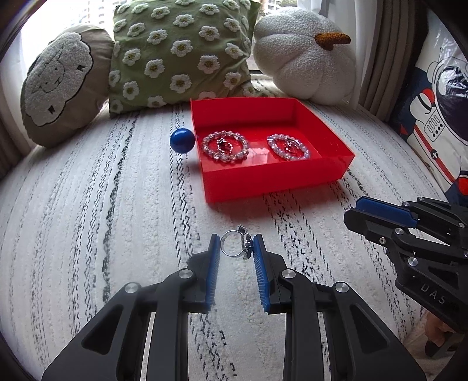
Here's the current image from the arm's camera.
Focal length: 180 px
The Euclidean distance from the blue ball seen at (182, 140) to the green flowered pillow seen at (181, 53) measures 24.3 centimeters.
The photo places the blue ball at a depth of 21.1 centimeters.
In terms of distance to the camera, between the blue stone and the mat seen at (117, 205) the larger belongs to the mat.
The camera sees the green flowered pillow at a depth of 28.0 centimeters.
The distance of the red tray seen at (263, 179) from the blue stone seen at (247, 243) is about 8.7 centimeters.
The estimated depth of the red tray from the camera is 18.6 centimeters.
